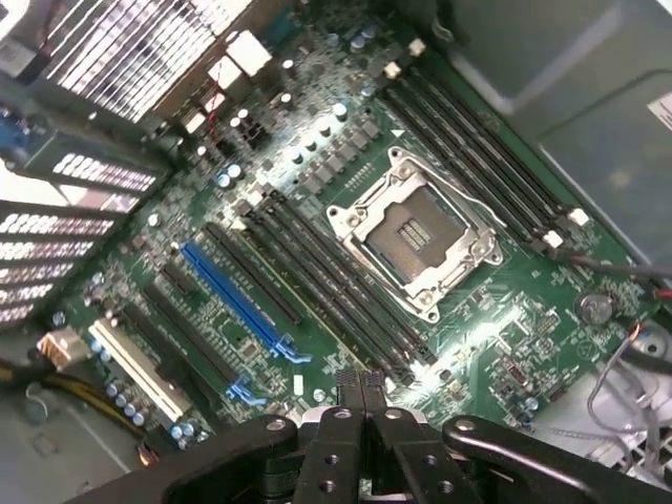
From the lens, the spot at (218,119) is about twenty-eight centimetres away.
The depth of the spot at (218,444) is nine centimetres.
Of the spot at (319,169) and the spot at (585,79), the more remote from the camera is the spot at (319,169).
The depth of the spot at (135,168) is twenty-four centimetres.
From the lens, the spot at (27,86) is about seventeen centimetres away.
